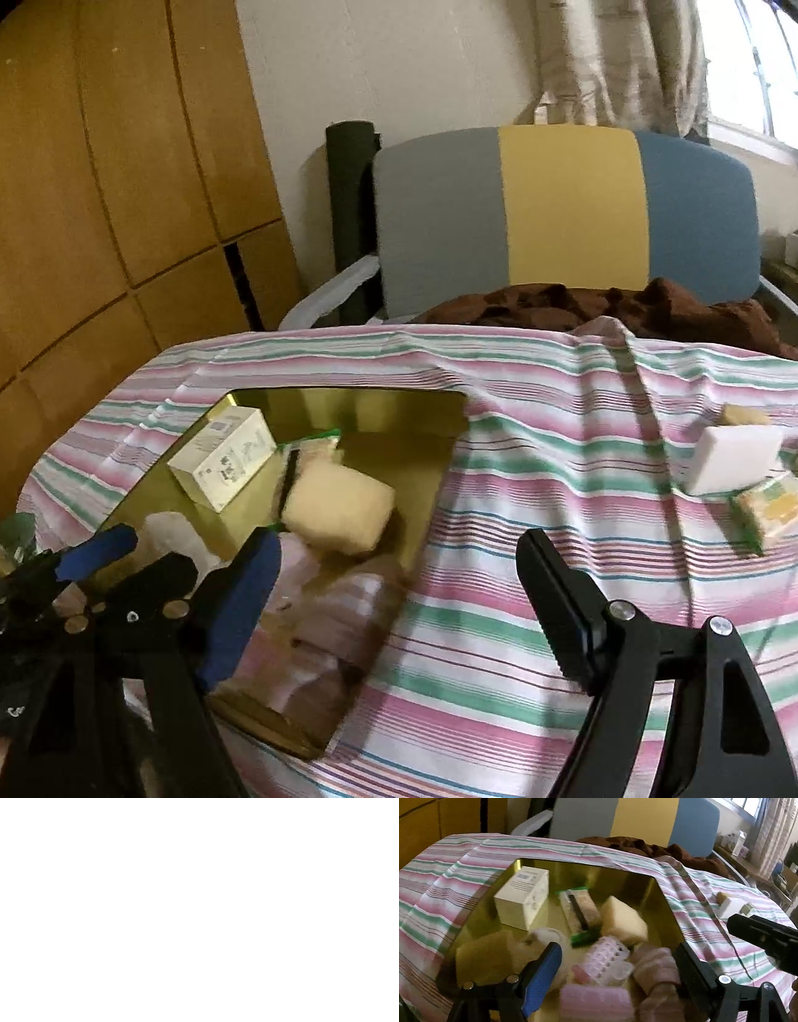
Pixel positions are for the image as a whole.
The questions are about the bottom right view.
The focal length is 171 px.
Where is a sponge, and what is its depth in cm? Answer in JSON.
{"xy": [623, 921], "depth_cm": 21.7}
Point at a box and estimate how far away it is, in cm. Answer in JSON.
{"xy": [522, 897], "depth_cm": 19.9}
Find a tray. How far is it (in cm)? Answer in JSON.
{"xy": [627, 880], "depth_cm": 32.9}
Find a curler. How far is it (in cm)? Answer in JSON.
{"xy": [605, 960], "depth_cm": 18.0}
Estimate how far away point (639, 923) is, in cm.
23.6
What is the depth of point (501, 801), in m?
0.919
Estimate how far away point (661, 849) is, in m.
0.920
